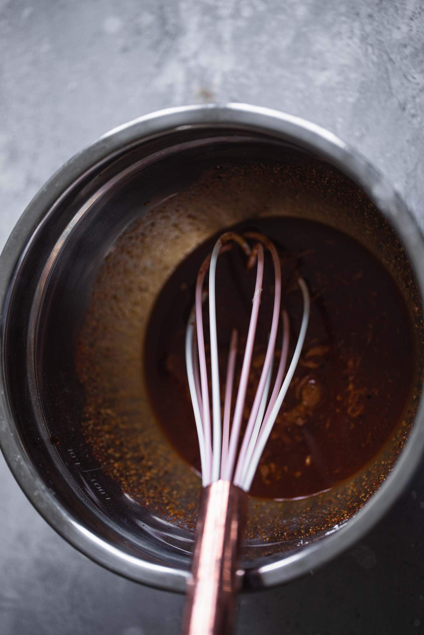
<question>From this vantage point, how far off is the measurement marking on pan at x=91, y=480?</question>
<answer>36.4 cm.</answer>
